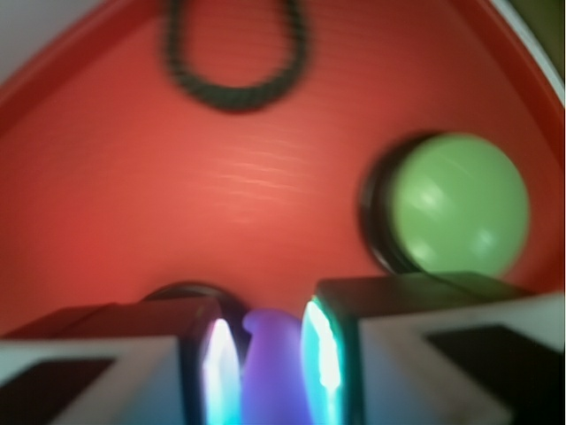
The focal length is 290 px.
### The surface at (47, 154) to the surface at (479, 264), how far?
Around 9.7 in, point to point.

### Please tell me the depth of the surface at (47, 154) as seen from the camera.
Close to 6.6 in.

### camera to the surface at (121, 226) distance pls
Roughly 6.6 in from the viewpoint.

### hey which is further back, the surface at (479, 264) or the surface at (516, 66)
Farther: the surface at (516, 66)

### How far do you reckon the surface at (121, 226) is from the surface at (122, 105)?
Estimated: 2.8 in.

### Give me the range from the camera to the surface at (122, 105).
Around 6.6 in.

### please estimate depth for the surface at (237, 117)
I'd say 6.6 in.

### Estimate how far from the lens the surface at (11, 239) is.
Close to 6.6 in.

